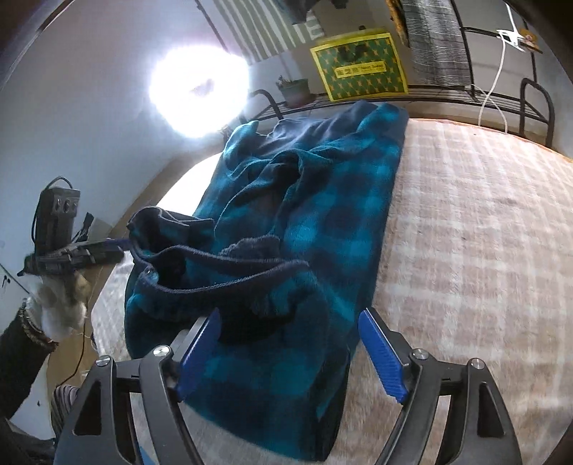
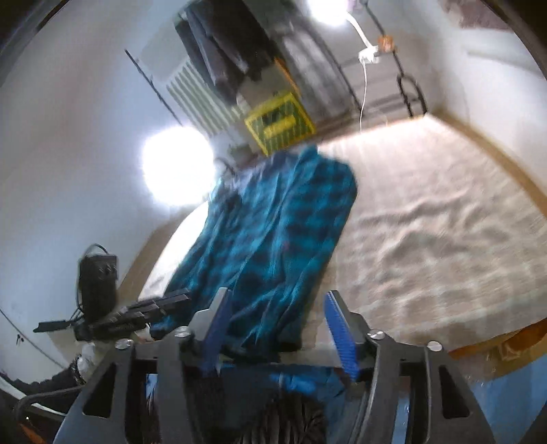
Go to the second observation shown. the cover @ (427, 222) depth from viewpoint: 28.3 cm
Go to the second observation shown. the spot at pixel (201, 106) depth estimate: 111.1 cm
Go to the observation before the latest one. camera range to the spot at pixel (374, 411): 10.8 cm
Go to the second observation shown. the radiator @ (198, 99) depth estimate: 107.3 cm
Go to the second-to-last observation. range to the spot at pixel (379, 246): 17.3 cm
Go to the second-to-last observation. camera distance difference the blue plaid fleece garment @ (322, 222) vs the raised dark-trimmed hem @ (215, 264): 4.5 cm
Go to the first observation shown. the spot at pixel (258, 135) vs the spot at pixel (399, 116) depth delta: 14.2 cm
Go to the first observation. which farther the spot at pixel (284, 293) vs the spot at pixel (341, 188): the spot at pixel (341, 188)
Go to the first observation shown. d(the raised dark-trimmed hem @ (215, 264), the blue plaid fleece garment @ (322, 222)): 10.6 cm
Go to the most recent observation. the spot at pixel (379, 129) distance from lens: 58.6 cm
